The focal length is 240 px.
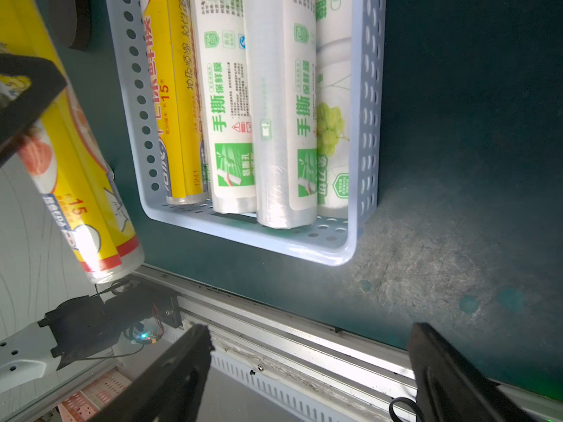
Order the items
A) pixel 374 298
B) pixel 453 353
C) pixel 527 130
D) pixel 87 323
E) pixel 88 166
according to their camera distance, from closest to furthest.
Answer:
pixel 453 353, pixel 527 130, pixel 88 166, pixel 374 298, pixel 87 323

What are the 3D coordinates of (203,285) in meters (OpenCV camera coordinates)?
(-0.125, 0.112, 0.401)

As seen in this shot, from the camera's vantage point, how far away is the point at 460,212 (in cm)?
17.4

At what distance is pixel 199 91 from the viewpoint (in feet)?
0.76

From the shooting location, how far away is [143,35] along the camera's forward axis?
255 millimetres

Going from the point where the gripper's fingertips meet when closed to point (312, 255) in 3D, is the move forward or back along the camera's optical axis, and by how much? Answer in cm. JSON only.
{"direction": "forward", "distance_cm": 6.5}

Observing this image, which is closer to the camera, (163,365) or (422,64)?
(163,365)

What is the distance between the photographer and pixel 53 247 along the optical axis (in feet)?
2.10

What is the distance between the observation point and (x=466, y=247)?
0.18 metres

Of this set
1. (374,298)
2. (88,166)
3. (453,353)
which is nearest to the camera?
(453,353)

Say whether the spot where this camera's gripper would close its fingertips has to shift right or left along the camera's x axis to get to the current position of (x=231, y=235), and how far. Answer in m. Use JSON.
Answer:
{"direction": "left", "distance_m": 0.055}

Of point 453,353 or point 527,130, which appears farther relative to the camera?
point 527,130

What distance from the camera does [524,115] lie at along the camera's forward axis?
0.14 metres

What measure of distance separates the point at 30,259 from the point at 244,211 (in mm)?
707

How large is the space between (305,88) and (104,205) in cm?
16.7

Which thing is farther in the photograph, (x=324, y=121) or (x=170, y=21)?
(x=170, y=21)

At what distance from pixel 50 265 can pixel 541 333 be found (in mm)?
903

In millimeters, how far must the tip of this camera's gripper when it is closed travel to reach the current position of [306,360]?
242

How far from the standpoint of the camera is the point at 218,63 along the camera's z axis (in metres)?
0.17

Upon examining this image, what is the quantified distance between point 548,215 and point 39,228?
0.89 meters

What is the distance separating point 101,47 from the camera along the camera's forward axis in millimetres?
427

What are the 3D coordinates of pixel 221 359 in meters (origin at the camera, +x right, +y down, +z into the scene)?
(-0.099, 0.232, 0.411)

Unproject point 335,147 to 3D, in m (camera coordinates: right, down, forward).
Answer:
(0.040, -0.044, 0.169)

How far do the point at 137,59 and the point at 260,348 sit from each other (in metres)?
0.36

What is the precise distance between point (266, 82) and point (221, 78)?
40 mm

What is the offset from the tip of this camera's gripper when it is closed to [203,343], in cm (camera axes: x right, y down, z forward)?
(-4.3, -0.2, 0.1)

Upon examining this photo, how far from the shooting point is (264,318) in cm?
32.9
